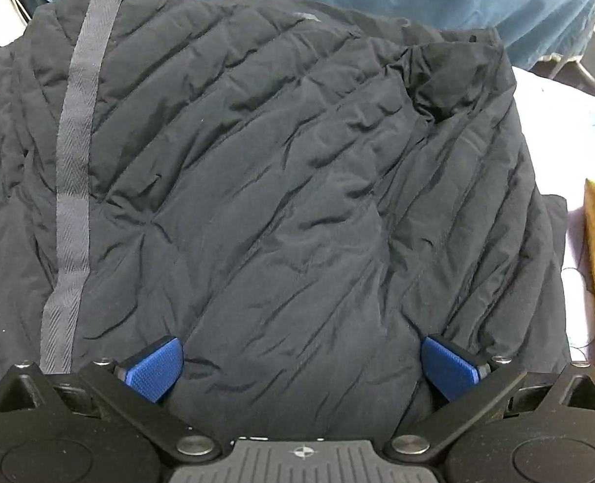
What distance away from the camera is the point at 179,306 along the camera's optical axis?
0.146 metres

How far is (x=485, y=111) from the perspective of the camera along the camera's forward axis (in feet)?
0.576

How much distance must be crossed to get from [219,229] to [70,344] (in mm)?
90

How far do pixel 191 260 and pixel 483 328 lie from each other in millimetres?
132

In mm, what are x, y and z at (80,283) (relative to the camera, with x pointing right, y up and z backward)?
(-104, -20, -152)

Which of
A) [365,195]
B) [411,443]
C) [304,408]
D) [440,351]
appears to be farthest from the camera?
[365,195]

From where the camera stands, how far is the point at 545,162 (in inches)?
9.47

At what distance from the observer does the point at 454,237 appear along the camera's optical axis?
0.519 ft

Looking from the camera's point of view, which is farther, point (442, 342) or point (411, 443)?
point (442, 342)

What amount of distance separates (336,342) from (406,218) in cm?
6.4

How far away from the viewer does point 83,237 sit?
157 millimetres

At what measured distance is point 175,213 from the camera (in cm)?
15.8

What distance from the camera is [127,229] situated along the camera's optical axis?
160 mm

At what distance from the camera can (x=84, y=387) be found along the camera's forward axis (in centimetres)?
7.2

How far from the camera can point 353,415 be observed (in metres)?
0.136

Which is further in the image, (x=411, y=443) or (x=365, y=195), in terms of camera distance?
(x=365, y=195)

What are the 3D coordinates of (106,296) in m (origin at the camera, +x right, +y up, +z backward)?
(-0.086, -0.024, -0.148)

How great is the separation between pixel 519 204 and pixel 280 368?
0.143m

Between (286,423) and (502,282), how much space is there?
4.57 inches

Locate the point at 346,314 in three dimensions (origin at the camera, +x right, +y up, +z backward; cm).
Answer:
(2.0, -2.9, -14.6)

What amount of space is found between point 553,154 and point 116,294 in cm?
32.2

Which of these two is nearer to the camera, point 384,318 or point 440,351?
point 440,351

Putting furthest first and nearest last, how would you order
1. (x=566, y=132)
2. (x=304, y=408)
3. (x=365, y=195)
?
(x=566, y=132), (x=365, y=195), (x=304, y=408)
